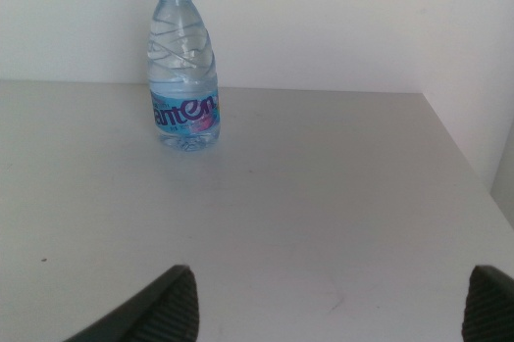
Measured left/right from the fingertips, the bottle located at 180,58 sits 5 inches to the left.
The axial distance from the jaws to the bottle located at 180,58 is 13 inches.
